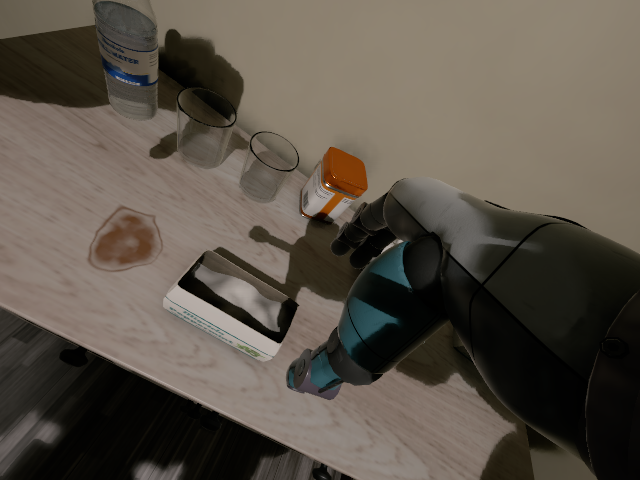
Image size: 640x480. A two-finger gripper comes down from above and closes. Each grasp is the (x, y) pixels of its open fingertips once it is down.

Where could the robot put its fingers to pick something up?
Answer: [[237, 162], [288, 188]]

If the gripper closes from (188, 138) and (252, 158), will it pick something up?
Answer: No

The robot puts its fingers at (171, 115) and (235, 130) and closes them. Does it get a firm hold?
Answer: Yes

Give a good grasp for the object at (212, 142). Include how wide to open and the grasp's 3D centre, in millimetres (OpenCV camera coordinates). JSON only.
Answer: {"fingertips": [[171, 112], [235, 133]], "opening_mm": 90, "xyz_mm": [-176, -178, 382]}

